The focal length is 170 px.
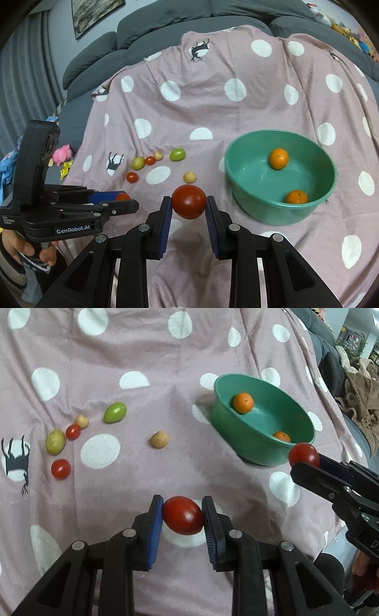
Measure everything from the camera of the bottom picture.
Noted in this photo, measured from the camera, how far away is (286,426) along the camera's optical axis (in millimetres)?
339

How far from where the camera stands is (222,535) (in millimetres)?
81

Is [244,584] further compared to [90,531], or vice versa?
[90,531]

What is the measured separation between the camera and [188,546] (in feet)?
0.52

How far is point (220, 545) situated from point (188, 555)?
0.10 metres

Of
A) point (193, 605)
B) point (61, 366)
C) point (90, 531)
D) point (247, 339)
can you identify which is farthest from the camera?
point (247, 339)

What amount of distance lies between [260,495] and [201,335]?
0.41 meters

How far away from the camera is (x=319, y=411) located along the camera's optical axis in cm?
43.8

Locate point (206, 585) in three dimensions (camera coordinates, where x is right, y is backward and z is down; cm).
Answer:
(2.0, -15.6, 13.8)

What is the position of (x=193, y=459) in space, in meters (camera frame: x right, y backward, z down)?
(0.005, -0.257, -0.004)

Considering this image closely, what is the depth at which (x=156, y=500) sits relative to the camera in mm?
113

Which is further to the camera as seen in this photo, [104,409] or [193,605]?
[104,409]

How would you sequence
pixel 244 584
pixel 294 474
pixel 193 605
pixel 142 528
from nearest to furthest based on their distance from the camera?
pixel 244 584 < pixel 142 528 < pixel 294 474 < pixel 193 605

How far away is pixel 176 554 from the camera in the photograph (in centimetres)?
15.7

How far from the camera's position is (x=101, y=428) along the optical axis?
0.28 metres

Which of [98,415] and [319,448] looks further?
[319,448]

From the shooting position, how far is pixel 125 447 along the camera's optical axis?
0.861 ft

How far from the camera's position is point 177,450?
0.27 m

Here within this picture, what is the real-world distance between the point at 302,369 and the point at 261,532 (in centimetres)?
55.4

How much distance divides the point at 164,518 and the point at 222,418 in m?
0.18

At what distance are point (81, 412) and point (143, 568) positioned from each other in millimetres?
301

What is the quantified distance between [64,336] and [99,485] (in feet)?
1.00

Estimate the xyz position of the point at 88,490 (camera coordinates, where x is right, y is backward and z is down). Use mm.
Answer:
(-140, -208, 40)
